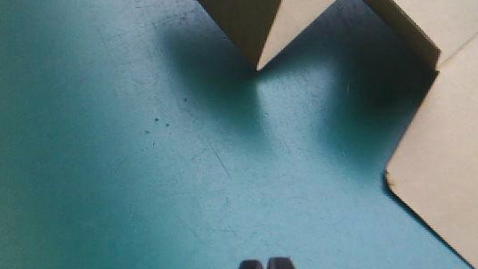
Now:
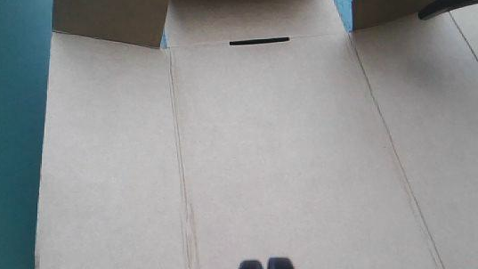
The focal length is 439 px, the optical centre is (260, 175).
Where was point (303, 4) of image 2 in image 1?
out of view
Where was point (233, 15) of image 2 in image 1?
out of view
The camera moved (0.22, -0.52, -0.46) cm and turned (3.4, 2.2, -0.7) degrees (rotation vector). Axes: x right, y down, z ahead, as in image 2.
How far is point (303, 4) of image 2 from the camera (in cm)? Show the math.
Match in image 1: out of view, so can't triangulate
Depth ≈ 47.3 cm
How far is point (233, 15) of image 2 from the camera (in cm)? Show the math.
Match in image 1: out of view, so can't triangulate
Depth ≈ 45.4 cm
